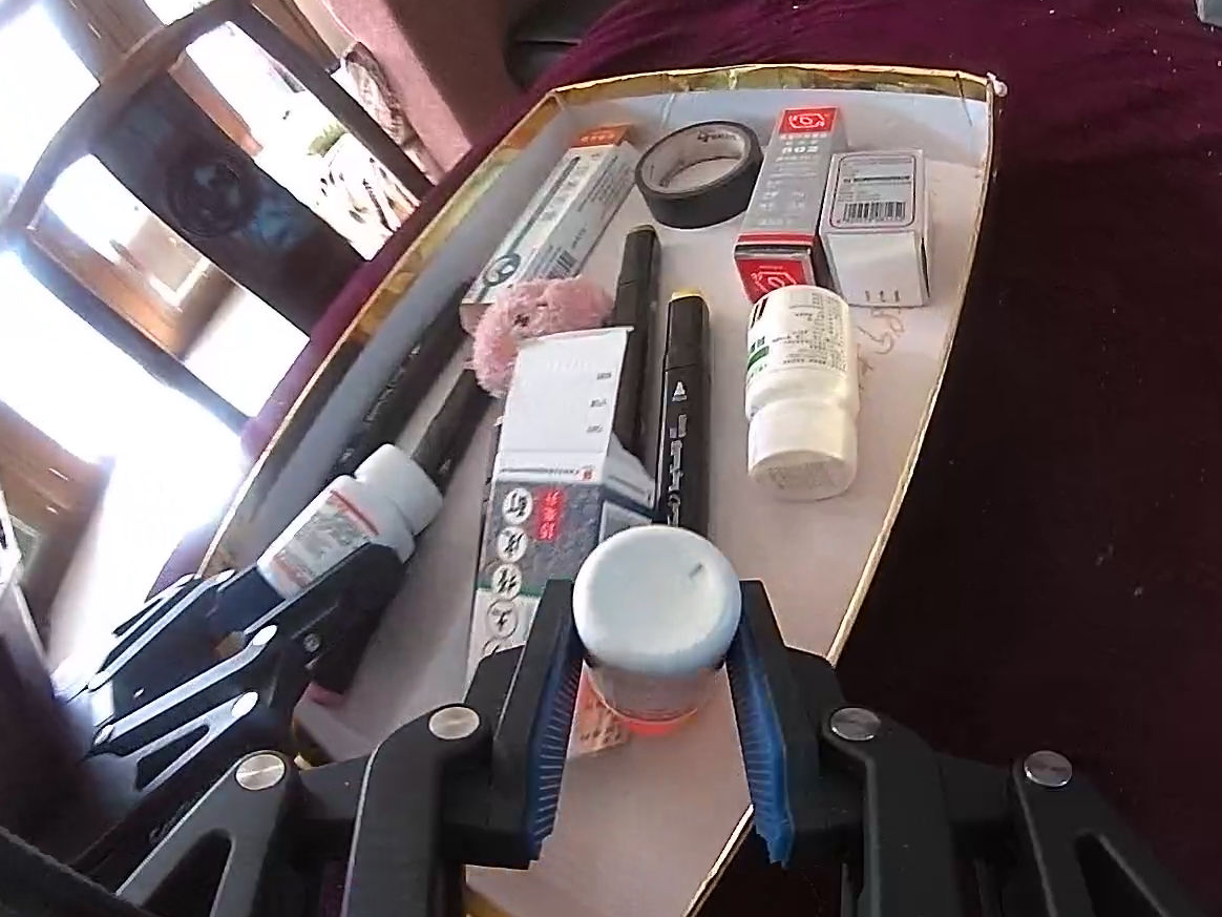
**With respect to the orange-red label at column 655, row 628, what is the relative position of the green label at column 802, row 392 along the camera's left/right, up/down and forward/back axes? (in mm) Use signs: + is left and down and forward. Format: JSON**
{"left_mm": -39, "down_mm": -41, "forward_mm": 68}

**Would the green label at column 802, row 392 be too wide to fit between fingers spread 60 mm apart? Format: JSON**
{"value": false}

